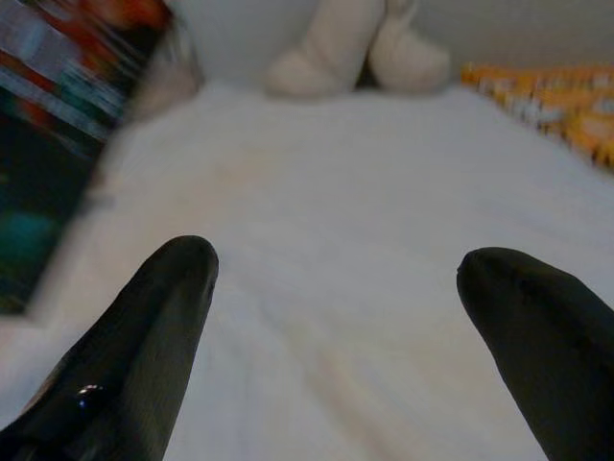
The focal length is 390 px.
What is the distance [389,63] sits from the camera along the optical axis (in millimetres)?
929

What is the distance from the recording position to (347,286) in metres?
0.338

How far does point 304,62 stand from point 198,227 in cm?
64.6

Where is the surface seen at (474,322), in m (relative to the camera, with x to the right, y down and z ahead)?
(0.043, 0.024, 0.099)

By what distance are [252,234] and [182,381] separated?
0.337 meters

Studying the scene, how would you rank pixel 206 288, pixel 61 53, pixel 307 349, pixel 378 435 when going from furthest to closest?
pixel 307 349, pixel 378 435, pixel 61 53, pixel 206 288

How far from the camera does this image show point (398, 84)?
0.935 metres

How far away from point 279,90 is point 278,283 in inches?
27.93

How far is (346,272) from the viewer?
35.7cm

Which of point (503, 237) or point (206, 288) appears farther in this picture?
point (503, 237)

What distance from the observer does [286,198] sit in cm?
49.4

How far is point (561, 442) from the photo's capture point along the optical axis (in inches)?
2.76

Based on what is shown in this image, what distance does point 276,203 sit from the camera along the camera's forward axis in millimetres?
483

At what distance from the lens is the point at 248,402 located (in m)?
0.239

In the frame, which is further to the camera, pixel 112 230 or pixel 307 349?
pixel 112 230

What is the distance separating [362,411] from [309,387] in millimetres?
36

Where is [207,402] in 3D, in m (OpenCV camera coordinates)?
(-0.061, 0.108, 0.238)

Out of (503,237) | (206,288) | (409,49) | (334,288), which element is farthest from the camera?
(409,49)

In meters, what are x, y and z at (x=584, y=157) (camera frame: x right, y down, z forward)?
(0.416, -0.105, 0.574)

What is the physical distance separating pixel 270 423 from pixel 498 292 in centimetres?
18.6

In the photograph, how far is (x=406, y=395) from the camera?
0.243 metres

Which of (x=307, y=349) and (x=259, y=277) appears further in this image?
(x=259, y=277)

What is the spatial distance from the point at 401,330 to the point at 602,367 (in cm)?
24.0
